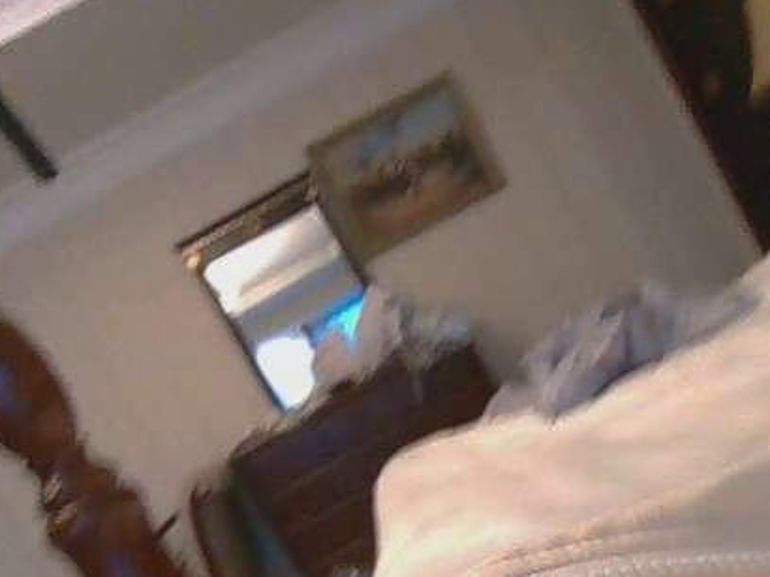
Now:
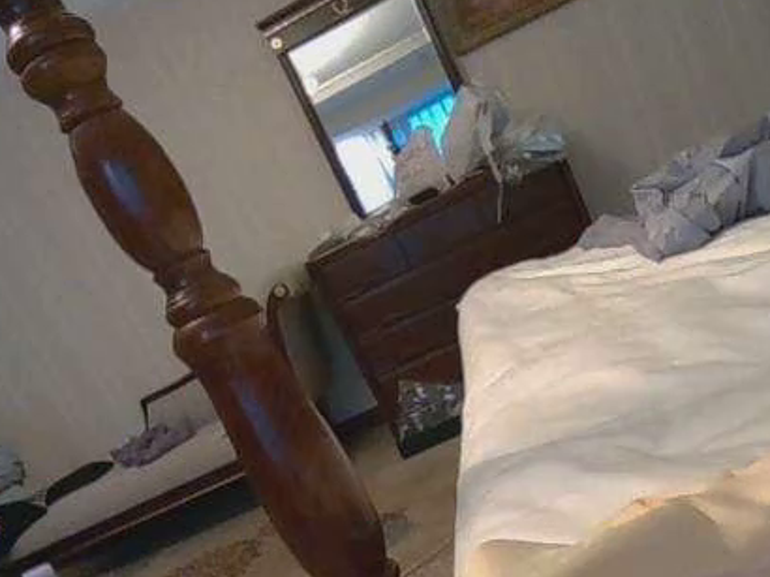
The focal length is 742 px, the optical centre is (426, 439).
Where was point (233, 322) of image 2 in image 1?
[109, 506]
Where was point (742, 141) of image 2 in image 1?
[617, 304]
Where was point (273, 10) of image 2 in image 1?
[189, 233]
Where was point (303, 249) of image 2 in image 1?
[225, 447]
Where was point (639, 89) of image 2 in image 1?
[532, 278]
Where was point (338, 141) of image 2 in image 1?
[259, 346]
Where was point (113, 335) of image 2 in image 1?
[31, 549]
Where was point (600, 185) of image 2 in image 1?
[505, 365]
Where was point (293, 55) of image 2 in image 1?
[210, 271]
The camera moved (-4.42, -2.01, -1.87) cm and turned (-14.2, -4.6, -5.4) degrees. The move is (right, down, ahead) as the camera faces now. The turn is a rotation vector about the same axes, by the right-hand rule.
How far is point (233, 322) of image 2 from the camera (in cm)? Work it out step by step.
Match in image 1: (109, 506)
Lens distortion: small
Without the rotation = (109, 506) rotated by (14.2, 4.6, 5.4) degrees = (178, 295)
Parallax in x = 178 - 233 = -55 px
Pixels from centre = 178 - 426 = -248 px
Depth = (focal length * move right - pixels from centre * move ahead) / parallax = (742 * (-4.42) - (-248) * (-1.87)) / (-55) = (-3279.64 - 463.76) / (-55) = -3743.4 / (-55) = 68.1 cm
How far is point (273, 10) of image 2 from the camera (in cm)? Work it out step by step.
Match in image 1: (189, 233)
Lens distortion: small
Without the rotation = (189, 233) rotated by (14.2, 4.6, 5.4) degrees = (262, 2)
Parallax in x = 262 - 273 = -11 px
Pixels from centre = 262 - 426 = -164 px
Depth = (focal length * move right - pixels from centre * move ahead) / parallax = (742 * (-4.42) - (-164) * (-1.87)) / (-11) = (-3279.64 - 306.68) / (-11) = -3586.32 / (-11) = 326.0 cm
